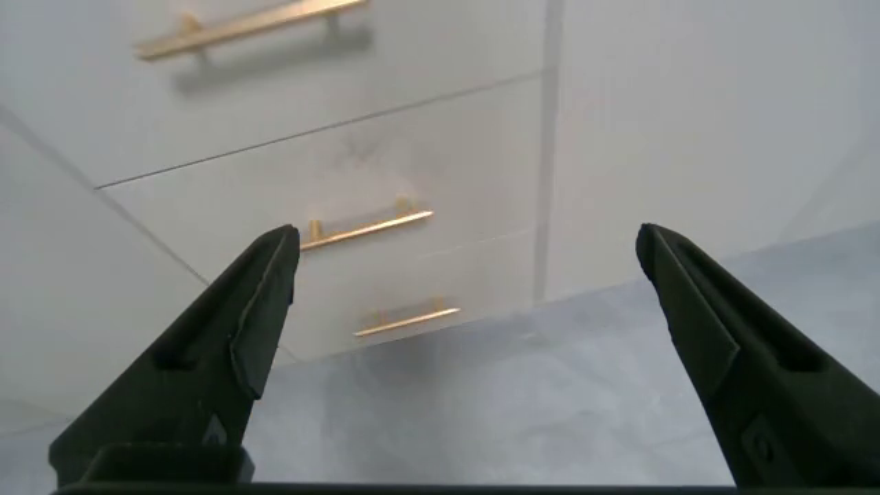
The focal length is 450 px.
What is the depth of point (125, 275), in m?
0.490
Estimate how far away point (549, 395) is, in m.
0.775
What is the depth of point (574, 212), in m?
0.589
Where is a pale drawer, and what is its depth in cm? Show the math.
Position in the image: (444, 153)
Endpoints: (168, 245), (537, 151)
Size in the image = sqrt((537 - 168)^2 + (245 - 151)^2) = 381 px
Actual size: about 39.9 cm
Distance from the camera = focal length * actual size / size in the image = 450 * 39.9 / 381 = 47.1 cm
